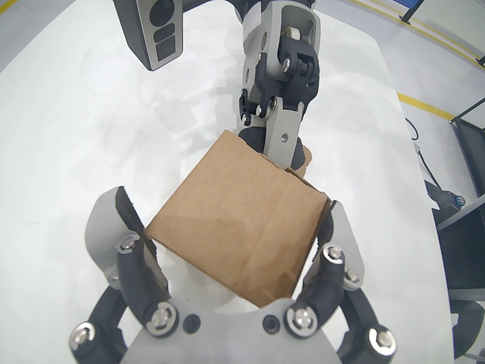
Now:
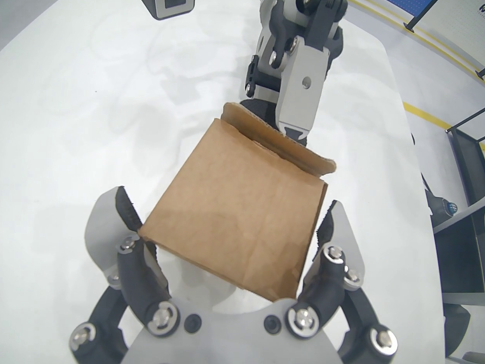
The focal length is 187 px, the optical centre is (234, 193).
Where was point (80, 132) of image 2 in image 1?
[81, 156]
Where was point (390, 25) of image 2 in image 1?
[385, 18]
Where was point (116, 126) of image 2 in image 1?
[114, 148]
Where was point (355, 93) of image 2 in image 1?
[347, 95]
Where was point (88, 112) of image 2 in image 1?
[88, 136]
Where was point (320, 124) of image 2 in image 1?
[313, 129]
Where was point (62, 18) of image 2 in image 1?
[59, 46]
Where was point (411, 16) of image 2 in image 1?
[406, 8]
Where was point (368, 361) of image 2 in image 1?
on the gripper
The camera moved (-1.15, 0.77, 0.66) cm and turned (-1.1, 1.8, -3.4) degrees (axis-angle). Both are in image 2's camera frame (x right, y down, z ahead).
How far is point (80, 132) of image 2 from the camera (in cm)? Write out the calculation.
Match in image 1: (81, 156)
Lens distortion: too large to triangulate
Depth by eye ~ 16.8 cm
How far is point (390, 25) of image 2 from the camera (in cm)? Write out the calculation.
Match in image 1: (385, 18)
Lens distortion: too large to triangulate
Depth by eye ~ 199.4 cm
